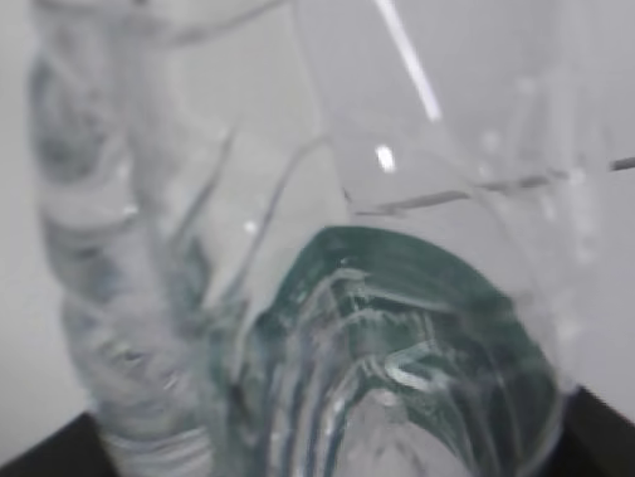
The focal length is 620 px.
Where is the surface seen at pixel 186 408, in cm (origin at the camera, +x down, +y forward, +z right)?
(2.6, 9.8, -2.0)

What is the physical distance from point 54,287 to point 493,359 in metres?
0.22

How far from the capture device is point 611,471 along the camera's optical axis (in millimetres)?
69

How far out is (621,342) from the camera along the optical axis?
287 millimetres

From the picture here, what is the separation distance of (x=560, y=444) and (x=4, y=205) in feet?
0.81

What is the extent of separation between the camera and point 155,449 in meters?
0.09

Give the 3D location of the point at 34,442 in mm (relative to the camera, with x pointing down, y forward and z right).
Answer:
(80, 253, -111)

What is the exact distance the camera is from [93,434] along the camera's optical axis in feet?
0.27

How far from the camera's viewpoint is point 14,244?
262mm

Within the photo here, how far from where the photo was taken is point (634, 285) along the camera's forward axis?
28.6 cm

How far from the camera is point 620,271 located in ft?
0.94

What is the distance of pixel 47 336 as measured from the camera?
0.27 m

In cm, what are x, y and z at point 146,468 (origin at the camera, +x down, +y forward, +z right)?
(2.9, 8.1, -2.2)

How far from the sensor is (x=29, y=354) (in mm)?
260
